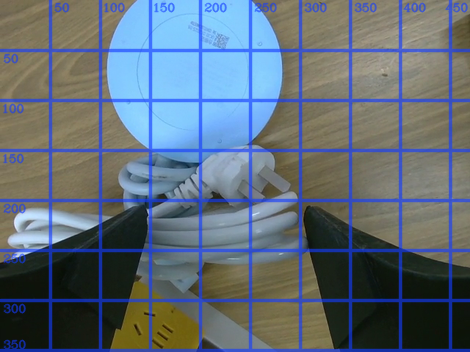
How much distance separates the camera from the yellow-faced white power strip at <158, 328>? 17.2 cm
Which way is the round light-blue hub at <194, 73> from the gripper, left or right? left
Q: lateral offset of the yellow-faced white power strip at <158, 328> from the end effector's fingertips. left: 4.2 cm
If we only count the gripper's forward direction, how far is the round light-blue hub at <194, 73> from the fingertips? 6.7 cm
